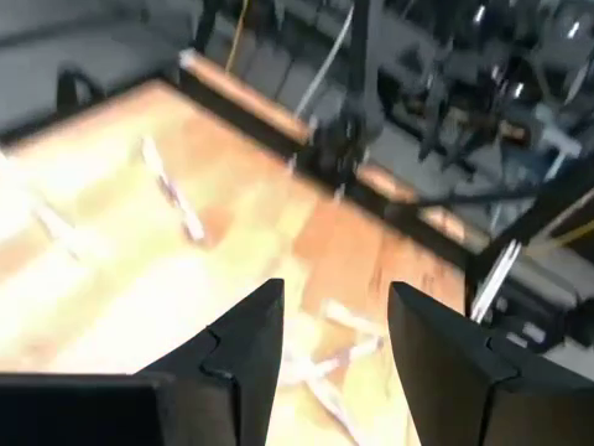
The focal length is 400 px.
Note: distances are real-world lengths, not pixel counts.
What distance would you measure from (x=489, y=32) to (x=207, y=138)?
1.569 feet

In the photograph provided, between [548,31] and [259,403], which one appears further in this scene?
[548,31]

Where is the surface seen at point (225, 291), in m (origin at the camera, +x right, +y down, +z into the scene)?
(-0.093, 0.090, 0.525)

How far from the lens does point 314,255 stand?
649 mm

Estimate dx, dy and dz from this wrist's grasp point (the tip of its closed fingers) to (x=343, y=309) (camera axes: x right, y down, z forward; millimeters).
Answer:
(58, 107, 484)

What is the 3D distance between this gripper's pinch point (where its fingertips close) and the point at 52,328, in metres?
0.399

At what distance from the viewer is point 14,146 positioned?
20.88 inches

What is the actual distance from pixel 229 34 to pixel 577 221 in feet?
10.051

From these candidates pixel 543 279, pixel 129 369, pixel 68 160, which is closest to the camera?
pixel 129 369

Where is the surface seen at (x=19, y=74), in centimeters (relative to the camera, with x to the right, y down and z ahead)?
(-134.4, -71.5, 192.8)

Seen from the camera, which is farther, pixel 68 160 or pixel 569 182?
pixel 569 182

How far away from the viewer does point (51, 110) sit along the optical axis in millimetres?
587

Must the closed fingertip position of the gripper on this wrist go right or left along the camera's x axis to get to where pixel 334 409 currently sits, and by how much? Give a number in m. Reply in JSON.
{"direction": "right", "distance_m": 0.035}

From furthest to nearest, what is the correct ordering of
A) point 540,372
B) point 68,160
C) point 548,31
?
point 68,160, point 548,31, point 540,372

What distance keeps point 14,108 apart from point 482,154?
199.7 centimetres

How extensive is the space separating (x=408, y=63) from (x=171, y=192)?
804 millimetres

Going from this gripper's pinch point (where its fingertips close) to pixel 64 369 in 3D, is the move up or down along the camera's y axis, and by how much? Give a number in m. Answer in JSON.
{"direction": "down", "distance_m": 0.121}

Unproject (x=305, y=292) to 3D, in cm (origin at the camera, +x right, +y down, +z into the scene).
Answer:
(1.2, 10.2, 58.4)

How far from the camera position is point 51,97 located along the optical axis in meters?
1.930

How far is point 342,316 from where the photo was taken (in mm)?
580

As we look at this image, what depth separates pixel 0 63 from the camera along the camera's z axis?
192.4 centimetres

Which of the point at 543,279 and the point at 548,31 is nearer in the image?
the point at 548,31

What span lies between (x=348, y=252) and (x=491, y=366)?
63.4 centimetres

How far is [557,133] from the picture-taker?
2.620 metres

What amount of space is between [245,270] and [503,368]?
0.515m

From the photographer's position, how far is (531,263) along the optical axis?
2942mm

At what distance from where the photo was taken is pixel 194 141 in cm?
71.2
